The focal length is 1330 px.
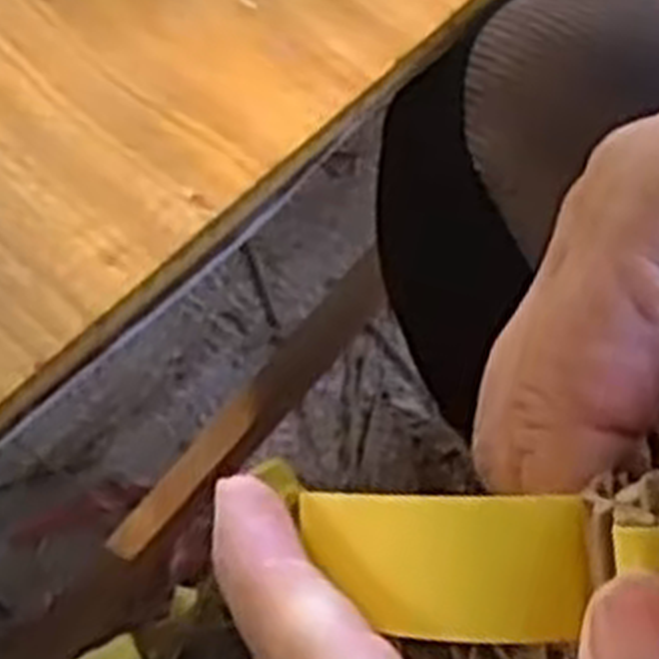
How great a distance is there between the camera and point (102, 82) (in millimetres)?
425

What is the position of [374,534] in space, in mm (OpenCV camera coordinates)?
(7, 31, 206)

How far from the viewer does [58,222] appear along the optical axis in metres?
0.406

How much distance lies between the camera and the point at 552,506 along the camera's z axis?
0.194 m

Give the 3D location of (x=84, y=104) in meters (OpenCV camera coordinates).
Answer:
(-0.078, -0.072, 0.422)

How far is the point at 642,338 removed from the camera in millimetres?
194

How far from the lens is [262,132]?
417mm

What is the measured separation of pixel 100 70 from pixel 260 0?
58 millimetres

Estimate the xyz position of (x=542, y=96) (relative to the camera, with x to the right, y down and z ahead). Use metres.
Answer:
(0.067, -0.073, 0.413)

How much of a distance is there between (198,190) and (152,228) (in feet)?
0.060

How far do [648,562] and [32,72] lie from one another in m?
0.305

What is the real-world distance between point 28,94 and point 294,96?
8.5 cm

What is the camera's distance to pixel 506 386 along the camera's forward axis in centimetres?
21.2

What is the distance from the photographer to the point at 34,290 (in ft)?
1.302

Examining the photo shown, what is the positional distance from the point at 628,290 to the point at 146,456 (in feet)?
2.167

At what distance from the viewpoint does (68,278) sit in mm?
398

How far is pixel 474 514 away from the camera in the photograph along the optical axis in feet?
0.648

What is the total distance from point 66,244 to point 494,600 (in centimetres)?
24.1
